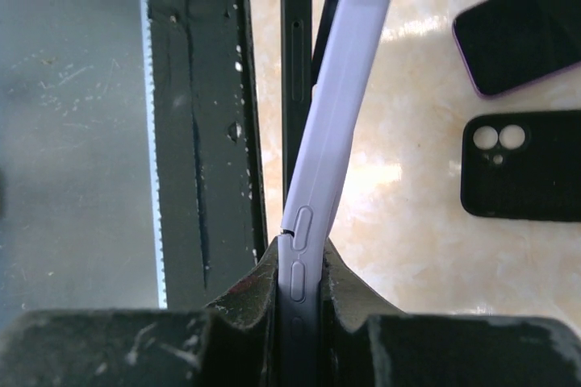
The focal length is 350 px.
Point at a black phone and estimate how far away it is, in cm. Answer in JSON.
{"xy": [524, 38], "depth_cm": 24.5}
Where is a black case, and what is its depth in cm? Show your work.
Position in the image: (578, 173)
Endpoints: (558, 111), (558, 220)
Size in the image = 220 - 111 = 109 px
Real size ≈ 7.5 cm
Depth = focal length * real size / size in the image = 350 * 7.5 / 109 = 24.1 cm
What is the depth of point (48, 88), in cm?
45.9
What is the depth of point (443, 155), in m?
0.273
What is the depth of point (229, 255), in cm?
34.6
